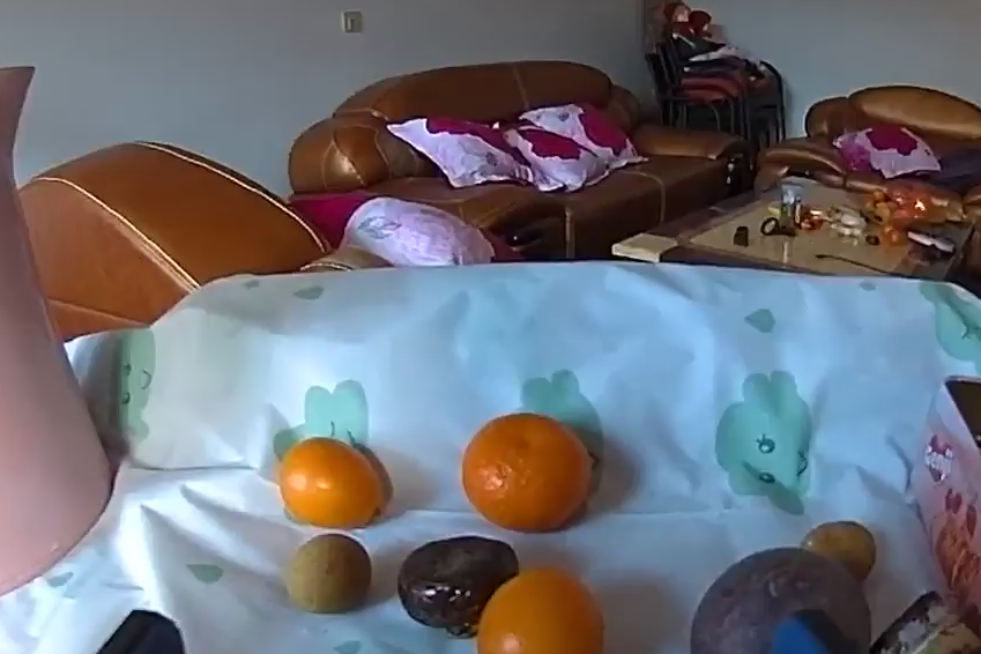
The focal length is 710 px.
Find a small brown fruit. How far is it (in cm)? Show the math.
Position in the image: (328, 571)
Opposite edges: (284, 574), (372, 574)
Apparent span = 372 − 284 = 88 px
True span ≈ 2.9 cm
Distance = focal length × true span / apparent span = 710 × 2.9 / 88 = 23.4 cm
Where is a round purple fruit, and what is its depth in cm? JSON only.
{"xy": [748, 630], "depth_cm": 16.3}
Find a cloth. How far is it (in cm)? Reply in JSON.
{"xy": [610, 364], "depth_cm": 29.9}
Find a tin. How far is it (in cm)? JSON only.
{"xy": [973, 562], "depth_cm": 18.8}
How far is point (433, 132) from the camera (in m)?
2.37
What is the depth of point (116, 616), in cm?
22.0
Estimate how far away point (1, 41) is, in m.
1.58
